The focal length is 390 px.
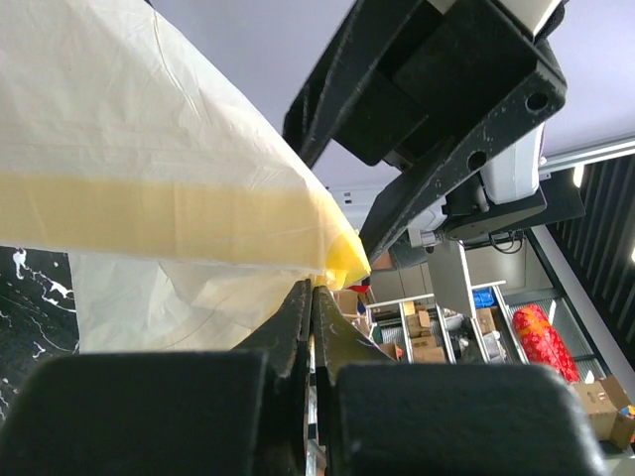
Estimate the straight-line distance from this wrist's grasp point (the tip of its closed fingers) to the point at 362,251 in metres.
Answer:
0.024

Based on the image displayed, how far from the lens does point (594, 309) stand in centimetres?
399.2

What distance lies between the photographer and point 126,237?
0.131 metres

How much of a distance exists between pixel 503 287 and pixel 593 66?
4.071 meters

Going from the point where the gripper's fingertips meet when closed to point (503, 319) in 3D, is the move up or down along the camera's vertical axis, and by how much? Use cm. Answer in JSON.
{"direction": "down", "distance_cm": 78.9}

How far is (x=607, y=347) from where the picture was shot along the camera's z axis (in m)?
3.797

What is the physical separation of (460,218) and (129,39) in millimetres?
449

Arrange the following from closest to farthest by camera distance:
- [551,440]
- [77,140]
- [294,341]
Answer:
[551,440] → [294,341] → [77,140]

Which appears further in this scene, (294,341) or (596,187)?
(596,187)

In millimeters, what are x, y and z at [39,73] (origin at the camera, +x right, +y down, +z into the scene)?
(-91, -55, 125)

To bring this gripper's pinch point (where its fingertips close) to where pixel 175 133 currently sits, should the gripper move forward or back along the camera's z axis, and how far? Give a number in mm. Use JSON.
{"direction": "back", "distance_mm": 22}

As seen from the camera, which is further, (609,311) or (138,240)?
(609,311)

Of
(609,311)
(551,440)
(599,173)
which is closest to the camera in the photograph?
(551,440)

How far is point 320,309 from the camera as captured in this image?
0.111 m

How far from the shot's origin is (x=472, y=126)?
0.171m

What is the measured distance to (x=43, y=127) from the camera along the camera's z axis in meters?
0.122

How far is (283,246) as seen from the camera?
0.141m

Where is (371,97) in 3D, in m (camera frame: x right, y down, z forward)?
(0.026, -0.072, 0.193)

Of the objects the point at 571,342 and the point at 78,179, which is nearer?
the point at 78,179

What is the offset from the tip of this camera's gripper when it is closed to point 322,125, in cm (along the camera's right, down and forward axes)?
(0.4, -7.0, 1.9)

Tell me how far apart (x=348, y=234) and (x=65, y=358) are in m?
0.114

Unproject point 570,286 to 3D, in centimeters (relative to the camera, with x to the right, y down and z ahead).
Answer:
(270.9, 48.0, 413.3)

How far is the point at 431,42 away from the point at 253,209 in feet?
0.350

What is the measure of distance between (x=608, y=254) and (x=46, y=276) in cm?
449.1

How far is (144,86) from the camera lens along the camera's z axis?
0.128m

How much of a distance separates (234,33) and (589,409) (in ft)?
12.402

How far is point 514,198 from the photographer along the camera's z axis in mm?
471
